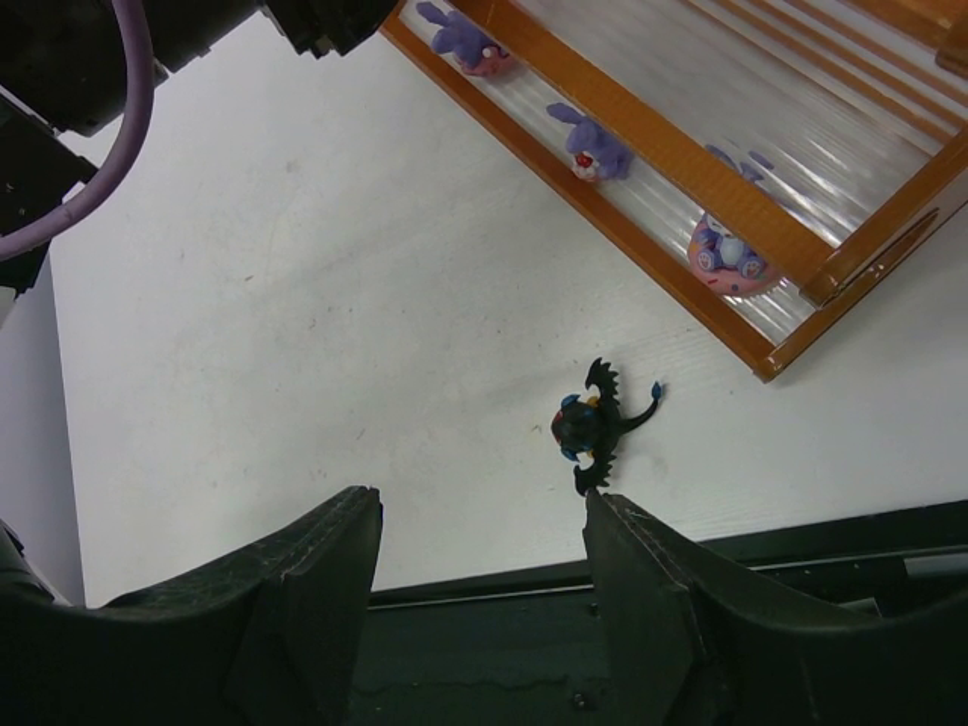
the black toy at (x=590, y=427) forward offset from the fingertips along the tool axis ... 15.0 cm
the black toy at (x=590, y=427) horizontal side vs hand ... Right
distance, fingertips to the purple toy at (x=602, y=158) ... 33.0 cm
